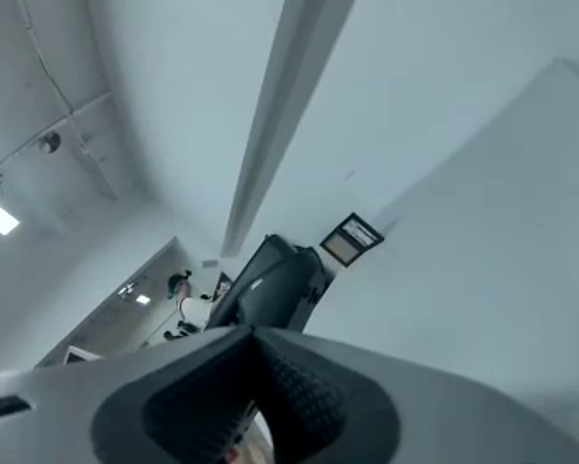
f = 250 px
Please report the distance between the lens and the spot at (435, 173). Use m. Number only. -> 0.818
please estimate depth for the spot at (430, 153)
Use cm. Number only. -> 81.1
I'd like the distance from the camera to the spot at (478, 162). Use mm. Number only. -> 552
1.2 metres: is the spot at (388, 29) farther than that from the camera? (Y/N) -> N
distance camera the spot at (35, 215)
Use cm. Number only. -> 186.4
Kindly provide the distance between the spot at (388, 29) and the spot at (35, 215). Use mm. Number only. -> 3227
